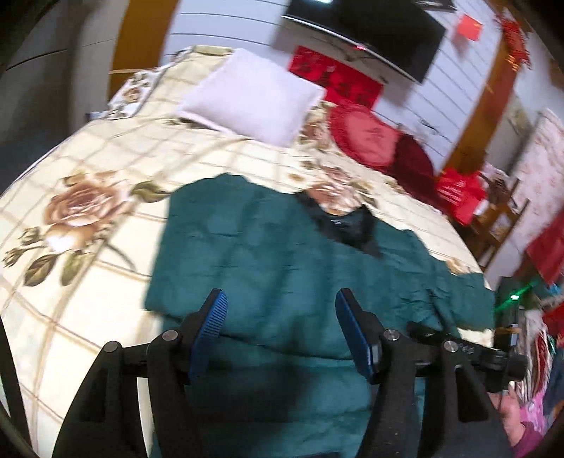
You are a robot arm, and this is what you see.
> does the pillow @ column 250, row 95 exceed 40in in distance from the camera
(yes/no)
No.
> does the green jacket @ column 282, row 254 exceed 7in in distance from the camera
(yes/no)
Yes.
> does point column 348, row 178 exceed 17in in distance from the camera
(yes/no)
Yes.
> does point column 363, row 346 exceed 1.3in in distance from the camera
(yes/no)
Yes.
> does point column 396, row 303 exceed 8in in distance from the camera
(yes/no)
Yes.
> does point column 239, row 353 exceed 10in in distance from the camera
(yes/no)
No.
